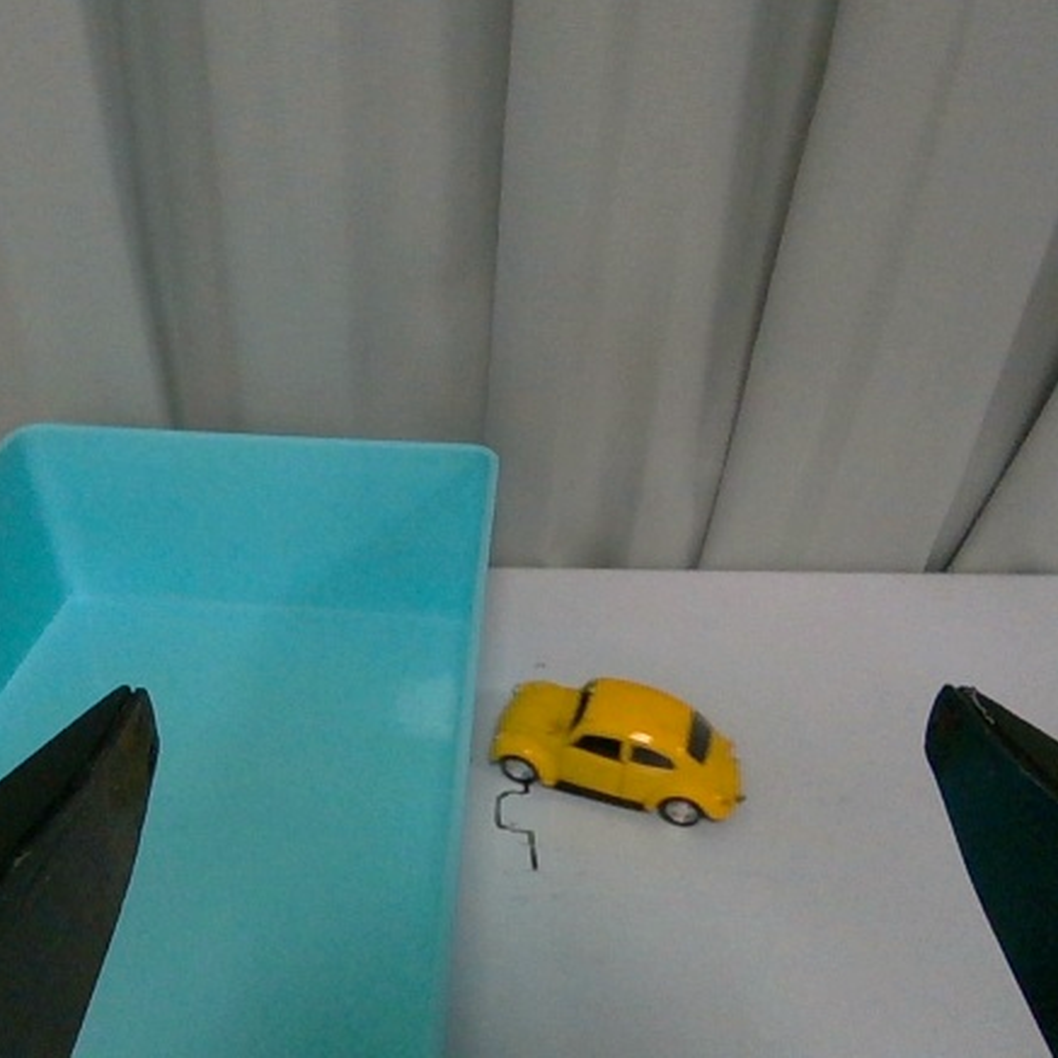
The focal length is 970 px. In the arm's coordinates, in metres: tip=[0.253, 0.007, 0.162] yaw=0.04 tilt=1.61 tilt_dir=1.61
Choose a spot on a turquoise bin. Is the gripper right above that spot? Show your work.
Turquoise bin: at (245, 446)
Where the gripper would land: below the image
Error right in the image ~ -0.098 m
Error up in the image ~ 0.344 m
Image right, in the arm's axes = (cos(yaw), sin(yaw)) = (cos(0.04), sin(0.04)) = (0.999, 0.040)
Image up, in the arm's axes = (-sin(yaw), cos(yaw)) = (-0.040, 0.999)
Move = error right * image right + error up * image up = -0.098 * (0.999, 0.040) + 0.344 * (-0.040, 0.999) = (-0.112, 0.340) m
Target = tip + move = (0.253, 0.007) + (-0.112, 0.340) = (0.141, 0.347) m
Distance to move = sqrt((-0.112)**2 + 0.340**2) = 0.358 m
Lined up (within 0.02 m)? 0.358 >= 0.02, so no
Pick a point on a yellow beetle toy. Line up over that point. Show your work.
Yellow beetle toy: at (618, 749)
Where the gripper would land: below the image
Error right in the image ~ 0.071 m
Error up in the image ~ 0.224 m
Image right, in the arm's axes = (cos(yaw), sin(yaw)) = (cos(0.04), sin(0.04)) = (0.999, 0.040)
Image up, in the arm's axes = (-sin(yaw), cos(yaw)) = (-0.040, 0.999)
Move = error right * image right + error up * image up = 0.071 * (0.999, 0.040) + 0.224 * (-0.040, 0.999) = (0.062, 0.227) m
Target = tip + move = (0.253, 0.007) + (0.062, 0.227) = (0.315, 0.234) m
Distance to move = sqrt(0.062**2 + 0.227**2) = 0.235 m
Lined up to begin with (within 0.02 m)? 0.235 >= 0.02, so no
